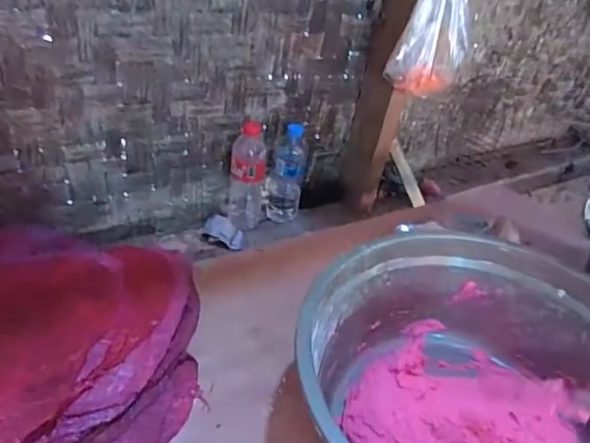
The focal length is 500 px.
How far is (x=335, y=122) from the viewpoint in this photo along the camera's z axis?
110.0cm

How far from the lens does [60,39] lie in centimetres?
73.8

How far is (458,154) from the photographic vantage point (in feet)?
4.456

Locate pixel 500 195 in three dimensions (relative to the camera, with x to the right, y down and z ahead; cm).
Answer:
(51.3, -6.7, 125.6)

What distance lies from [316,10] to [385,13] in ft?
0.456

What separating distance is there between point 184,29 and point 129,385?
0.554 metres

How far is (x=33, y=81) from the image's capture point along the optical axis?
2.476ft

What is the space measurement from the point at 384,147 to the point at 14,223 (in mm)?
715

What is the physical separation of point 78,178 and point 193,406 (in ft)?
1.547

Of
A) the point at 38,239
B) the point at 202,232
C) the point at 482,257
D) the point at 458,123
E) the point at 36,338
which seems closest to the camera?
the point at 36,338

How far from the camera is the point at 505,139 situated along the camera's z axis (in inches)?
56.08

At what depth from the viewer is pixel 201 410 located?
628 mm

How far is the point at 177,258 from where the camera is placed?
0.778m

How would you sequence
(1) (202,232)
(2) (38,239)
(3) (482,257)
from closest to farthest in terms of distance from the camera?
(3) (482,257)
(2) (38,239)
(1) (202,232)

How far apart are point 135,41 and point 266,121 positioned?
30.5cm

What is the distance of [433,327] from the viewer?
75.0 centimetres

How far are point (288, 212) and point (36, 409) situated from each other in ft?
2.065

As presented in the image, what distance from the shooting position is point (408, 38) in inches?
33.66

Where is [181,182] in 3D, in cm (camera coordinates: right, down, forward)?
(-22.7, -7.9, 100.2)

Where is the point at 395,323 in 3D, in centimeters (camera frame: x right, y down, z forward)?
(14.8, 14.8, 73.9)

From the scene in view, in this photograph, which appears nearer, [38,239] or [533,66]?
[38,239]

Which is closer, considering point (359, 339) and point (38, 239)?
point (359, 339)

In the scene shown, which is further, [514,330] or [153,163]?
[153,163]
